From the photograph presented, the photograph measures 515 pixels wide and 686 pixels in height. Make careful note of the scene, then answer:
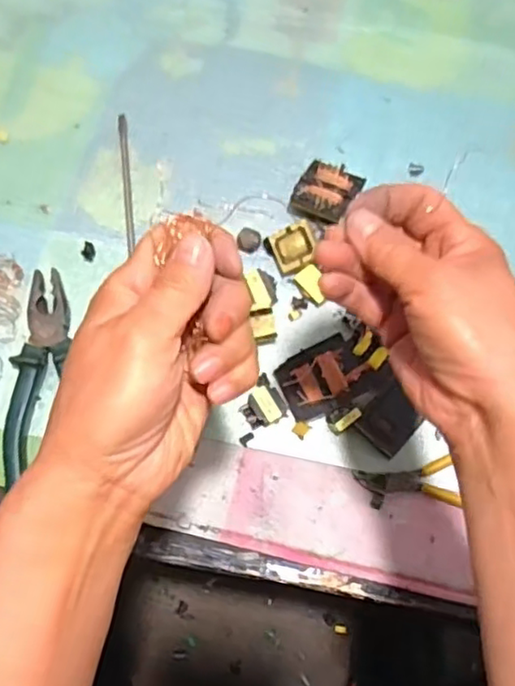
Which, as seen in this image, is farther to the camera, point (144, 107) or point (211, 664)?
point (211, 664)

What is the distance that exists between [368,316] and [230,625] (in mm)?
516

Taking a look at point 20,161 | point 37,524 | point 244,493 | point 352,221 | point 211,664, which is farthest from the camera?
point 211,664

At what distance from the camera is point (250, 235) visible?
1.787ft

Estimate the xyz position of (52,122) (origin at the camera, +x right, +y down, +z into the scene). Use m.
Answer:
(-0.184, -0.197, 0.578)

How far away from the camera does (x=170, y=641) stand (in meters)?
0.717

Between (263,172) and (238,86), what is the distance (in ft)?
0.309

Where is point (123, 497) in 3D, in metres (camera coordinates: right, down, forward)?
(-0.055, 0.063, 0.266)

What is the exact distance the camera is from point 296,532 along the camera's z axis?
483mm

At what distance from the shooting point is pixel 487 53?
0.609m

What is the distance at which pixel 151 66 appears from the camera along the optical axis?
597 millimetres

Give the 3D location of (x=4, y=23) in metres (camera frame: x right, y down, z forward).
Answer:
(-0.238, -0.301, 0.606)

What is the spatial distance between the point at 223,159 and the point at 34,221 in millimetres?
172

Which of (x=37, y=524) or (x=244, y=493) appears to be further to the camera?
(x=244, y=493)

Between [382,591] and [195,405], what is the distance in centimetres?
26.7

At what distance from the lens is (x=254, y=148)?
57.8 cm

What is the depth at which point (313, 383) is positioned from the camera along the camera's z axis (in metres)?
0.493

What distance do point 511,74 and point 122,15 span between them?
0.375m

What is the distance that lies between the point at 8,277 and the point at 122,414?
1.057 ft

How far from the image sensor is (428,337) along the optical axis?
279 millimetres

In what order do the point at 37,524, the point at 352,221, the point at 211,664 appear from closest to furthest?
the point at 37,524, the point at 352,221, the point at 211,664

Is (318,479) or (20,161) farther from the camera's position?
(20,161)

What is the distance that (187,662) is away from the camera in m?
0.710
